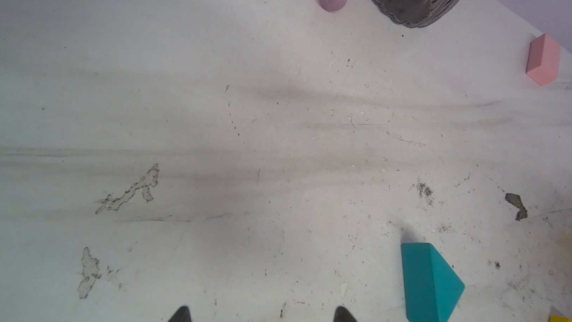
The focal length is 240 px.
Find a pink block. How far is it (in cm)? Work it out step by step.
Location: (545, 50)
Edges: (540, 84), (547, 34)
Span in the image = √((547 − 540)² + (84 − 34)²) = 50 px
Physical span ≈ 6.5 cm
Depth = focal length × physical span ÷ span in the image = 240 × 6.5 ÷ 50 = 31.2 cm
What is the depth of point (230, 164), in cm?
18.7
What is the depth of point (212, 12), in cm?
21.4
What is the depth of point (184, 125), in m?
0.185
